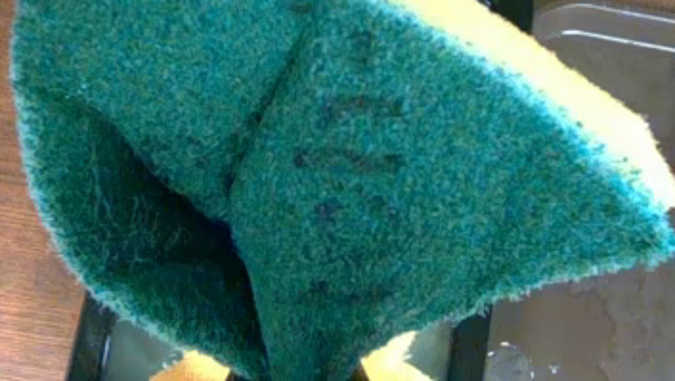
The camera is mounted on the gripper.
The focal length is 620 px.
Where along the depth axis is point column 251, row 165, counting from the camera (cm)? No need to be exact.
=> About 7 cm
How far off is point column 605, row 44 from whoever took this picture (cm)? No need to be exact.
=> About 36 cm
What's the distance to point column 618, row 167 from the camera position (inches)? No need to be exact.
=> About 2 in
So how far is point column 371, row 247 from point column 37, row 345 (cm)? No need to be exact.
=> About 30 cm
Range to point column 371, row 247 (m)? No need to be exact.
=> About 0.07 m
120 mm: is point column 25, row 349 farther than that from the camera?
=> Yep
